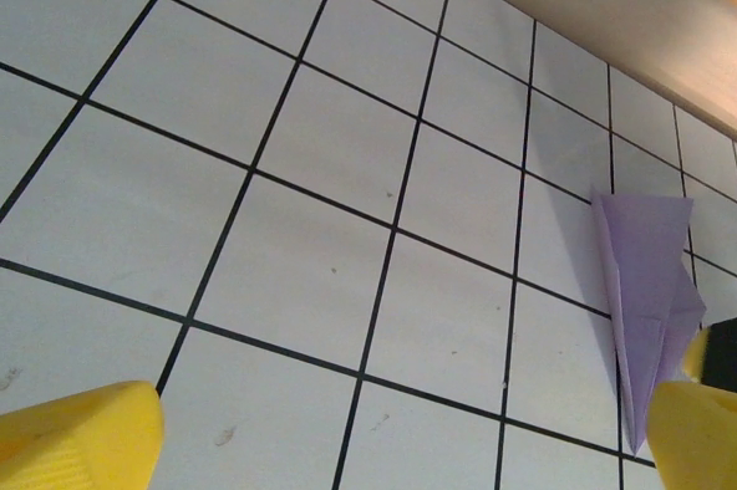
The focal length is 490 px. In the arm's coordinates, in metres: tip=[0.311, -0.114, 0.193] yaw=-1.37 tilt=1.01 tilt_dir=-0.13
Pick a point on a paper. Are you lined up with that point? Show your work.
Paper: pixel (656, 307)
Spot straight below the gripper: (231, 445)
Gap right in the picture ~ 0.331 m
Gap up in the picture ~ 0.113 m
Picture right, in the arm's axes = (cos(yaw), sin(yaw)) = (cos(-1.37), sin(-1.37)) = (0.199, -0.980)
Picture up, in the arm's axes = (-sin(yaw), cos(yaw)) = (0.980, 0.199)
Move = gap right * picture right + gap up * picture up = 0.331 * (0.199, -0.980) + 0.113 * (0.980, 0.199) = (0.177, -0.302) m
New position = tip + move = (0.311, -0.114) + (0.177, -0.302) = (0.488, -0.416) m
Length of the move = sqrt(0.177**2 + (-0.302)**2) = 0.350 m
Lined up (within 0.02 m)? 0.350 >= 0.02, so no
